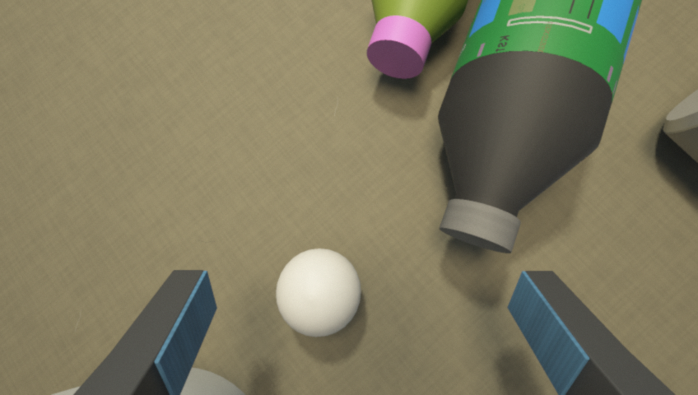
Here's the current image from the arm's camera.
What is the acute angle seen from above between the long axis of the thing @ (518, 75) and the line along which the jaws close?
69 degrees.
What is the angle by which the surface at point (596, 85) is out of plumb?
64 degrees.
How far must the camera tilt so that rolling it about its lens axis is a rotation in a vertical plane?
80 degrees.
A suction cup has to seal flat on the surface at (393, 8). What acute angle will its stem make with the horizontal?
51 degrees.
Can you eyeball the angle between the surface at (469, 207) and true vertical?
54 degrees.
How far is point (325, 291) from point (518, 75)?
111 mm.
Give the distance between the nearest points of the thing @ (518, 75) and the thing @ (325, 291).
43 mm.
